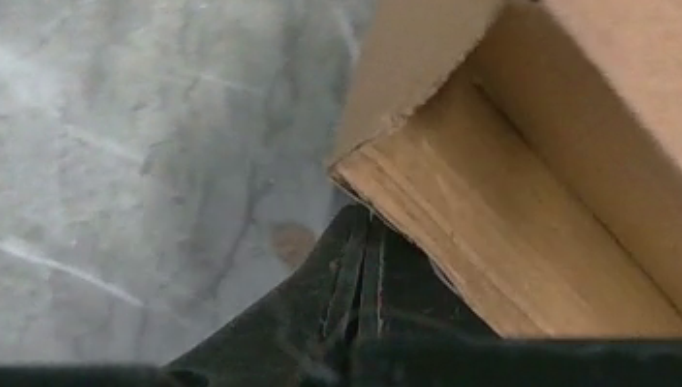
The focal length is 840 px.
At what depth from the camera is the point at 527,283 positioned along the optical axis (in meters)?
0.137

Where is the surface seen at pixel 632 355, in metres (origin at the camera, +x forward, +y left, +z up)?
(0.034, -0.012, -0.007)

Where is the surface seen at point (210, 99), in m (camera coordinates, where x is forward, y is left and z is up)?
(0.146, 0.022, 0.016)

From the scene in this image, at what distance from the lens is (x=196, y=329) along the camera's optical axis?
0.523 feet

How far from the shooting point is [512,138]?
0.474 feet

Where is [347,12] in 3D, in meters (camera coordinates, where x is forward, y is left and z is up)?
(0.147, -0.001, 0.032)

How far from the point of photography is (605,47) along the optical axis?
0.343ft

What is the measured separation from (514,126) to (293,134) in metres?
0.039

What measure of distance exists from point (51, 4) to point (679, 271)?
0.115 m

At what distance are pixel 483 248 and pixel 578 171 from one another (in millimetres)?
22

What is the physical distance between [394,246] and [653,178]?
1.58 inches

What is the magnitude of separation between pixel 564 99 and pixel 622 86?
0.046 feet

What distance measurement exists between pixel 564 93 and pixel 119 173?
75mm

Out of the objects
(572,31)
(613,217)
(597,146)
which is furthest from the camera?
(613,217)

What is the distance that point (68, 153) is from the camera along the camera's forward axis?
5.61 inches

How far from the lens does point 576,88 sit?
11.4 cm

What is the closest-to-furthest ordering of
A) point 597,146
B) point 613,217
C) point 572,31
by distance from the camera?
point 572,31 < point 597,146 < point 613,217

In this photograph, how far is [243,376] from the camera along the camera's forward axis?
7.7 centimetres

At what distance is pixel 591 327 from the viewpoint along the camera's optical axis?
0.145 m

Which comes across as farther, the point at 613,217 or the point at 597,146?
the point at 613,217

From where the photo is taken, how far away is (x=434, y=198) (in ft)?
0.423

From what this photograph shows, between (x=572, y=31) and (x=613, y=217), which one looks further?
(x=613, y=217)
